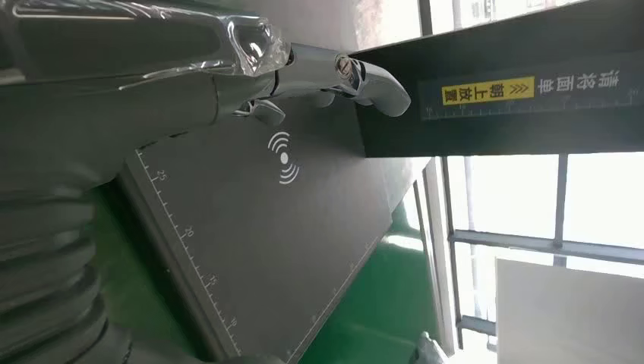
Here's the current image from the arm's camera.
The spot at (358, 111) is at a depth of 40 centimetres.
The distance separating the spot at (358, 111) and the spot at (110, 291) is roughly 31 centimetres.
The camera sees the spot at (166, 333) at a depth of 23 centimetres.
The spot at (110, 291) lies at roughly 20 centimetres from the camera.
